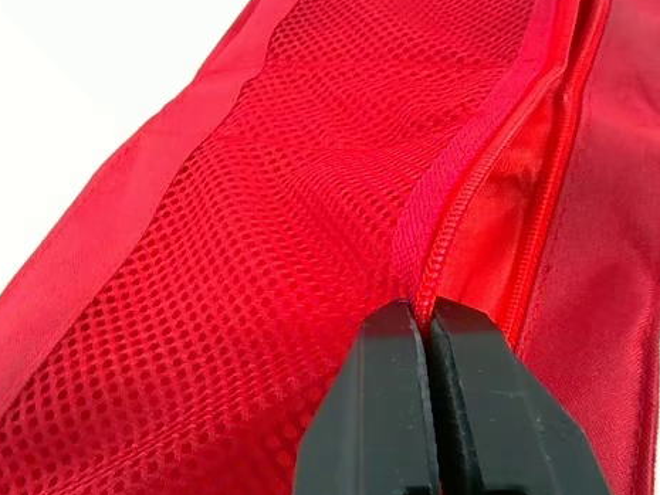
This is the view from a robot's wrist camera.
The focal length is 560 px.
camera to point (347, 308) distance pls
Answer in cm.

Approximately 11.5 cm.

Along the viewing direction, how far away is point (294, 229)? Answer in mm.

Roughly 135 mm from the viewpoint.

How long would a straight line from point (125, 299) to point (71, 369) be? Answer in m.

Somewhere around 0.020 m.

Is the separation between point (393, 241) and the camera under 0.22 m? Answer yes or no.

Yes.

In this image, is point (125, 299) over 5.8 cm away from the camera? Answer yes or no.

Yes.

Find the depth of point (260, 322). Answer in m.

0.122 m or so.

